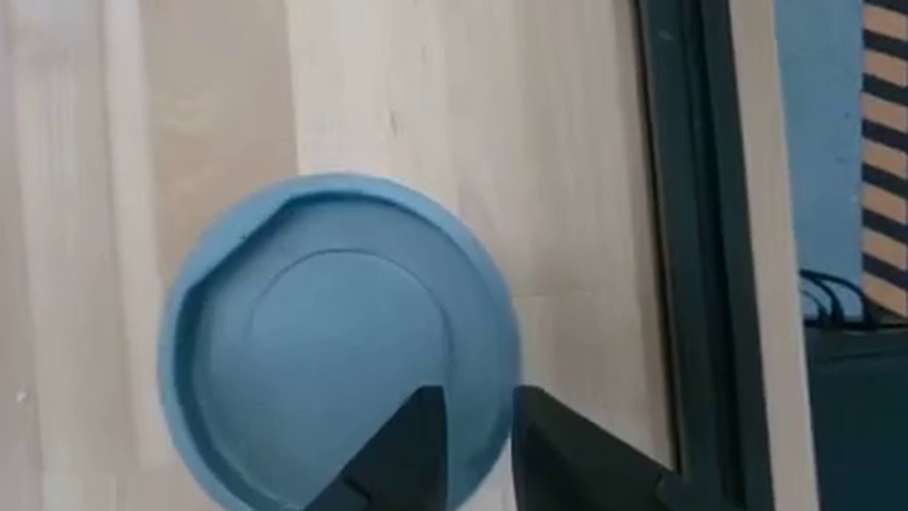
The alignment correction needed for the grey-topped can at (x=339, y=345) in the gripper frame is 0.9 in to the left and 0.2 in up.
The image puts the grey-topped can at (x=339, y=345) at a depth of 4.9 in.
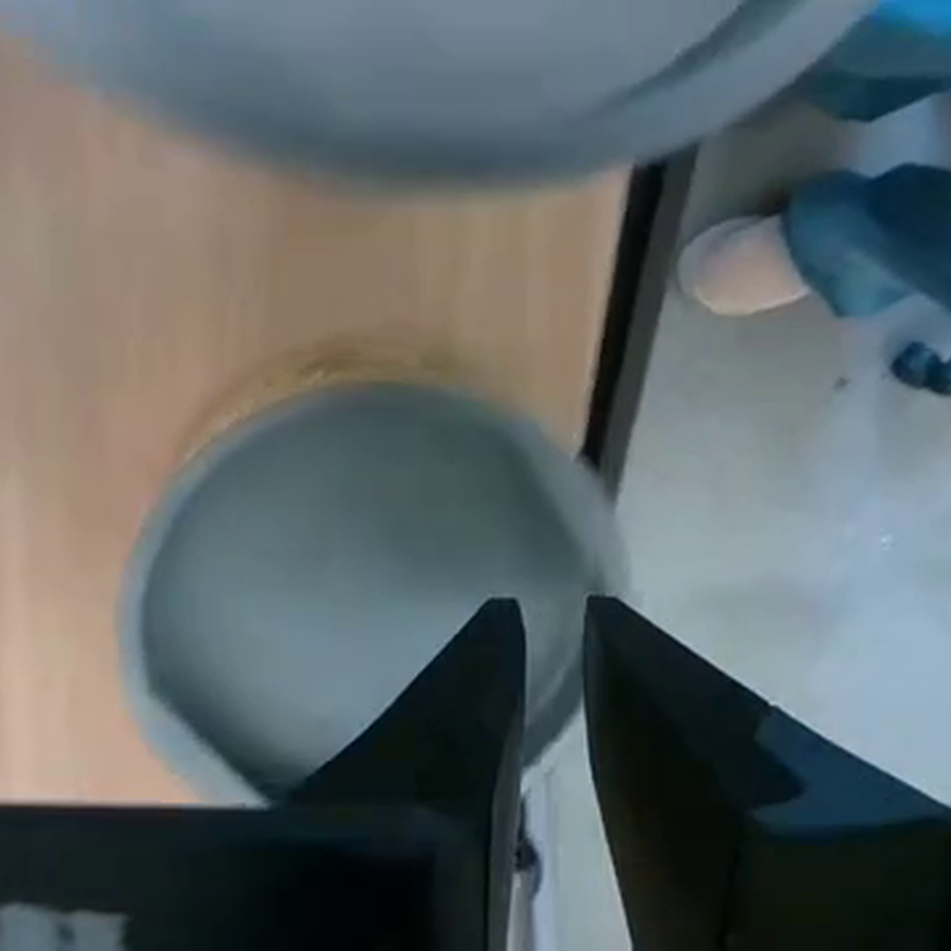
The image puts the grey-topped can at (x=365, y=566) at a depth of 5.4 in.
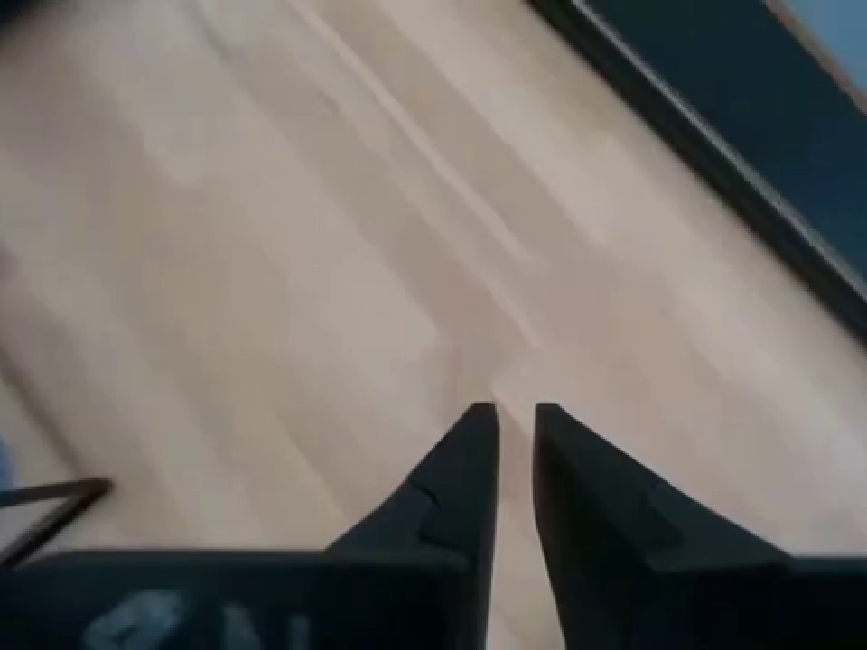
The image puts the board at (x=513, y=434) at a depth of 17.5 in.
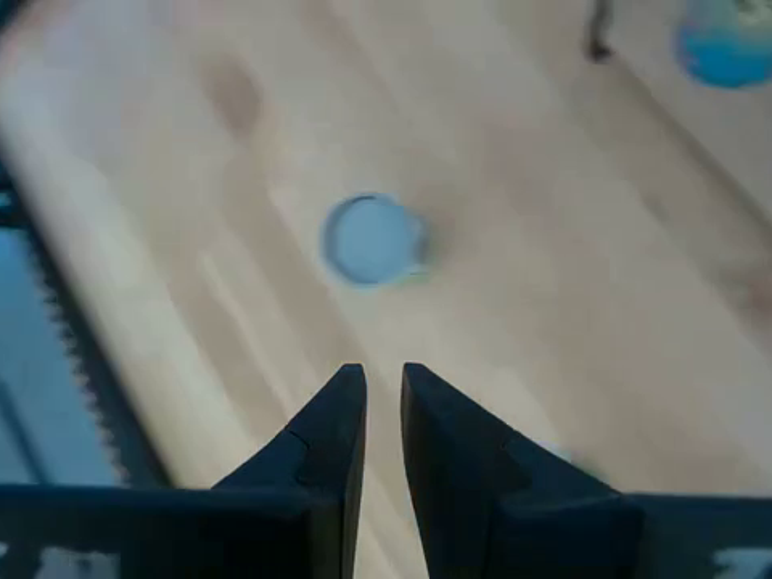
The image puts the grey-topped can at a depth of 14.4 in.
